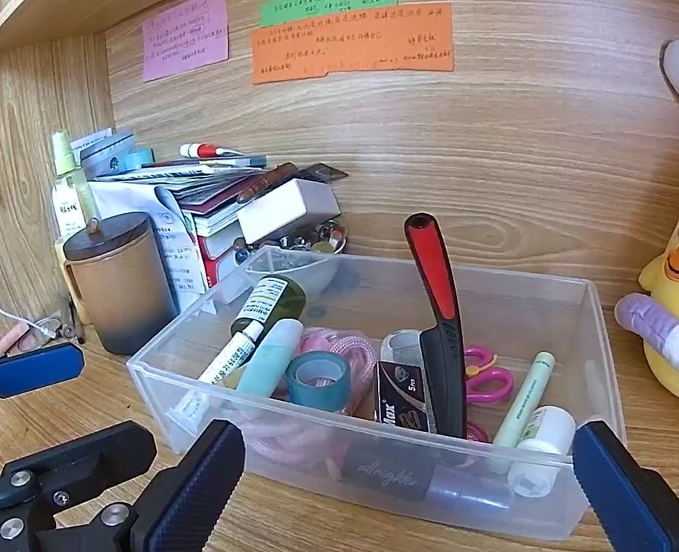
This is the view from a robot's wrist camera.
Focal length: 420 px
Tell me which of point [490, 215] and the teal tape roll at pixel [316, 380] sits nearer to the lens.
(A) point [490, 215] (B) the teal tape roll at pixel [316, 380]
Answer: (B) the teal tape roll at pixel [316, 380]
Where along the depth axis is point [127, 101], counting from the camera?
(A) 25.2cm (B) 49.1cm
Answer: (B) 49.1cm
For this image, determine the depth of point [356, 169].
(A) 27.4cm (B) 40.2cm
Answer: (B) 40.2cm
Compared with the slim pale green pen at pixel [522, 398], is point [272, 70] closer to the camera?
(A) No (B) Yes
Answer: (A) No
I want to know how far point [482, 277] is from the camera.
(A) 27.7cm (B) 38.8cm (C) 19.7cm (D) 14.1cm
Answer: (A) 27.7cm
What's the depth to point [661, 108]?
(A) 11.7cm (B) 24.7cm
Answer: (B) 24.7cm
